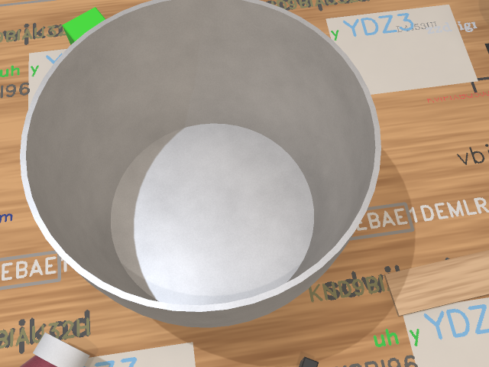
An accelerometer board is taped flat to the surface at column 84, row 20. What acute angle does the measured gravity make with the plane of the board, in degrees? 90
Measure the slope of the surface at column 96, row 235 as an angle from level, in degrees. 74
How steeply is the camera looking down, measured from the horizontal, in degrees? 66
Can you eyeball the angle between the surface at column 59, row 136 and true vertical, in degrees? 4
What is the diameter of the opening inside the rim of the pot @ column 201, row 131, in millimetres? 179
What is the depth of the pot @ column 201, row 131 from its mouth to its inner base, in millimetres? 115
